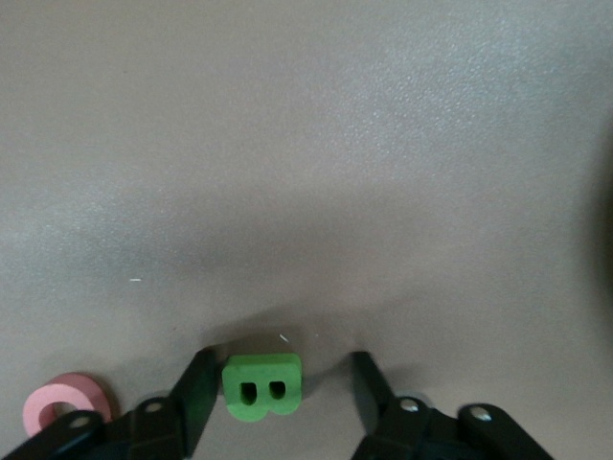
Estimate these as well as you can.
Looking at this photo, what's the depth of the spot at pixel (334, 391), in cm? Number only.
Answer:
15.2
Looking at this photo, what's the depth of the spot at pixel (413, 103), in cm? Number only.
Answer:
13.5
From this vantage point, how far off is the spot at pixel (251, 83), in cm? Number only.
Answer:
13.6
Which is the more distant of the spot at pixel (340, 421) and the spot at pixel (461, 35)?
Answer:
spot at pixel (340, 421)
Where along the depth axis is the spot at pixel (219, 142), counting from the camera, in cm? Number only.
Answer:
14.0
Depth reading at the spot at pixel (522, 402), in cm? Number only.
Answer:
14.9
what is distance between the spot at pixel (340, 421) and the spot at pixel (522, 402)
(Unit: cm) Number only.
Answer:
7.4
